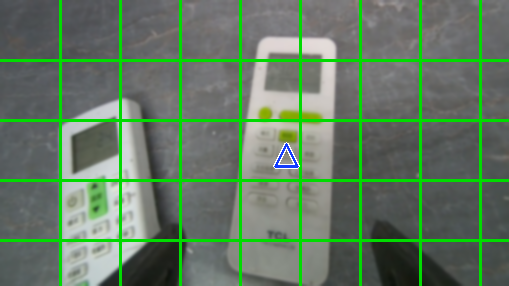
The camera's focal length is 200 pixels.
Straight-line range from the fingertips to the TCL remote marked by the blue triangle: 4.0 cm.
